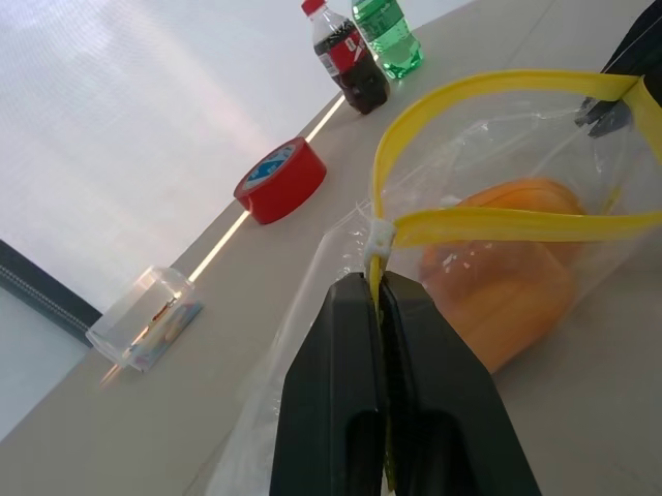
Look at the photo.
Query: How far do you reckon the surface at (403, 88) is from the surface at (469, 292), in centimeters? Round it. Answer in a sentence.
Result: Going straight from the surface at (403, 88) to the surface at (469, 292) covers 44 centimeters.
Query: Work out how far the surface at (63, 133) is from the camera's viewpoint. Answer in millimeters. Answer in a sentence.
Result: Relative to the camera, the surface at (63, 133) sits at a depth of 701 millimeters.
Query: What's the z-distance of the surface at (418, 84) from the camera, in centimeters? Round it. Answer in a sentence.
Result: Seen from the camera, the surface at (418, 84) lies at a depth of 51 centimeters.
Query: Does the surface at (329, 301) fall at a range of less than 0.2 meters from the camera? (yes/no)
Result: Yes
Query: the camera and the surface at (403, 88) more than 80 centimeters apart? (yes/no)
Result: No
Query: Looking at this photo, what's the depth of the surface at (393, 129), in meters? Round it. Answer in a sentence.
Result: The range from the camera to the surface at (393, 129) is 0.12 meters.
